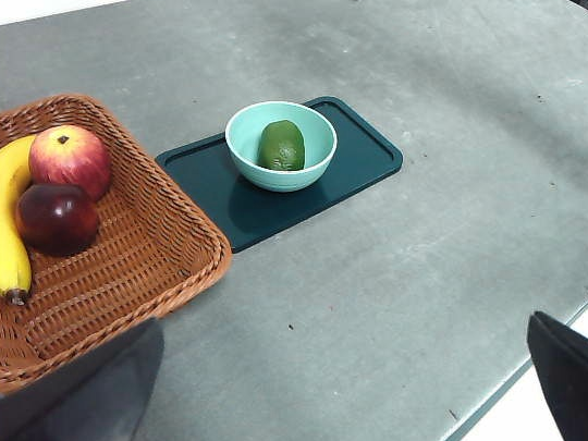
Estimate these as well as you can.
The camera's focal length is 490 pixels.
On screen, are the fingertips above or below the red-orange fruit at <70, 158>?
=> Below
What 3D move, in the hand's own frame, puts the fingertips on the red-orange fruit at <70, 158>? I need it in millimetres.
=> 254 millimetres to the left; 44 millimetres down; 335 millimetres forward
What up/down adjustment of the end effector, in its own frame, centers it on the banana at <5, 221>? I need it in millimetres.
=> 89 millimetres down
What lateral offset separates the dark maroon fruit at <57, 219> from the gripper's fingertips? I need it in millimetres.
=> 247 millimetres to the left
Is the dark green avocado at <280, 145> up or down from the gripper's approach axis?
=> Down
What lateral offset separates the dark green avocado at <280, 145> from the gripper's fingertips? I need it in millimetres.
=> 75 millimetres to the left
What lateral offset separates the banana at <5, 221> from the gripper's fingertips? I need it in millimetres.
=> 296 millimetres to the left
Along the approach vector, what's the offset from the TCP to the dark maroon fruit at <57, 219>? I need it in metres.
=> Roughly 0.286 metres
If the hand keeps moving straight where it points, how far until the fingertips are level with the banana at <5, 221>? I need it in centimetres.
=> Roughly 29.3 centimetres
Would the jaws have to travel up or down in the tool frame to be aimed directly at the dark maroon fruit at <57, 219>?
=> Down
